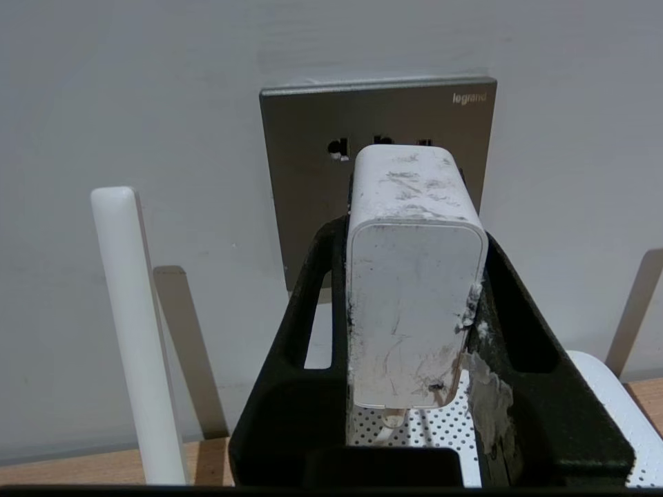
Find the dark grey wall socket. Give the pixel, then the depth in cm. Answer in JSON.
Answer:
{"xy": [308, 137], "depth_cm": 17.4}

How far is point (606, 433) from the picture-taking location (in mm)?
68

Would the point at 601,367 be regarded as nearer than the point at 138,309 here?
No

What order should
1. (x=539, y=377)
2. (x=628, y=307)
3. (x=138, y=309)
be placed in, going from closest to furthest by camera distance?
(x=539, y=377) < (x=138, y=309) < (x=628, y=307)

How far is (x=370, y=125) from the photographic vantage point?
173 mm

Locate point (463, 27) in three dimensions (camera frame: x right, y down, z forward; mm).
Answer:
(49, -82, 164)

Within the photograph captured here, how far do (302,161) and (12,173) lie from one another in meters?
0.11

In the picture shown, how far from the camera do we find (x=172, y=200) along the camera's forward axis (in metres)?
0.19

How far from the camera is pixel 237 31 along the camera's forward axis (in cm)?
16.2

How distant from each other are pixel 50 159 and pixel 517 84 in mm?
185

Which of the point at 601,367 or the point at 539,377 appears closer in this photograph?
the point at 539,377

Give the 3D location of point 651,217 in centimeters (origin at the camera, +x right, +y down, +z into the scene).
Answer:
(16.2, -1.6, 21.5)

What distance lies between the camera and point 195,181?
188 mm

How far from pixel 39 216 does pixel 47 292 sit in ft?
0.13

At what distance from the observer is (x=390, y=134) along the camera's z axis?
0.576ft

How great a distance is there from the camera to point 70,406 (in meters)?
0.25

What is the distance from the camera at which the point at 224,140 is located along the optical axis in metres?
0.18

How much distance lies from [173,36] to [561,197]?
0.18 metres

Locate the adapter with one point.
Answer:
[413,275]
